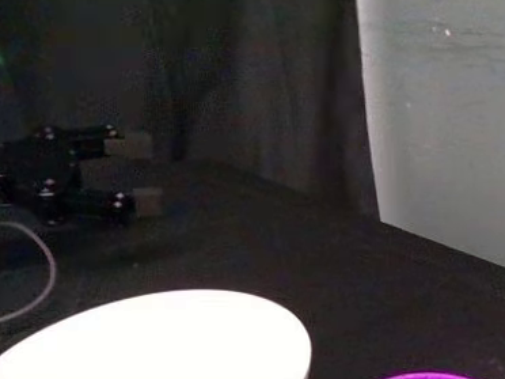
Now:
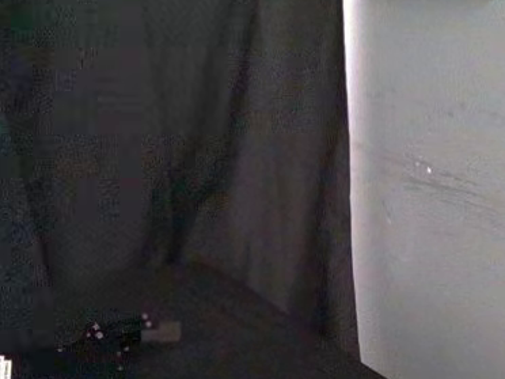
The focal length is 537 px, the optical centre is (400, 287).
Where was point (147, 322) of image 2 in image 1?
[111, 131]
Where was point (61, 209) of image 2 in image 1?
[50, 97]
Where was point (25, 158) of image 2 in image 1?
[1, 33]
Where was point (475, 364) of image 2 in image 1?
out of view
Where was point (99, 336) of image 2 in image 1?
[51, 137]
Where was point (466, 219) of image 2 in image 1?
[492, 80]
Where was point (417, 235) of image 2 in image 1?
[439, 114]
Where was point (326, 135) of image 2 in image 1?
[331, 6]
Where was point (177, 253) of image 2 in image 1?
[182, 153]
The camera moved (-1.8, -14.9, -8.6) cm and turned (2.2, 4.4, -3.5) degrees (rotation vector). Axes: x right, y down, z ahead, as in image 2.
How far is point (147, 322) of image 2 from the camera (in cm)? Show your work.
Same point in image 1: (111, 131)
Lens distortion: small
Without the rotation = (111, 131) rotated by (-2.2, -4.4, 3.5) degrees = (69, 127)
Shift in y = 127 - 322 = -195 px
Pixels from centre = 127 - 287 = -160 px
Depth = (focal length · move down - pixels from centre · move ahead) / shift = (537 · (-14.9) - (-160) · (-8.6)) / (-195) = (-8001.3 - 1376) / (-195) = -9377.3 / (-195) = 48.1 cm
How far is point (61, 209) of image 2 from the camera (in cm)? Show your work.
Same point in image 1: (50, 97)
Lens distortion: too large to triangulate
Depth by eye ≈ 77.5 cm
